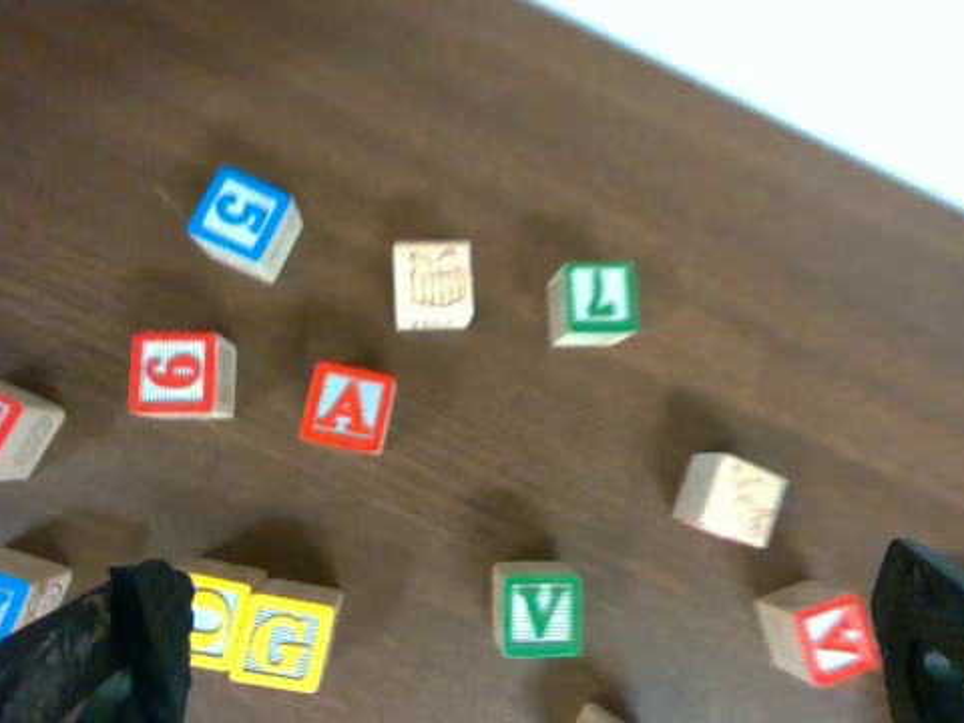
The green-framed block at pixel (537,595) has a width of 3.4 cm.
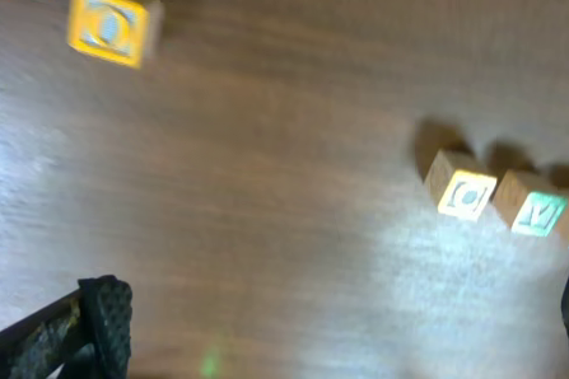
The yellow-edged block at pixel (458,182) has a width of 4.1 cm.
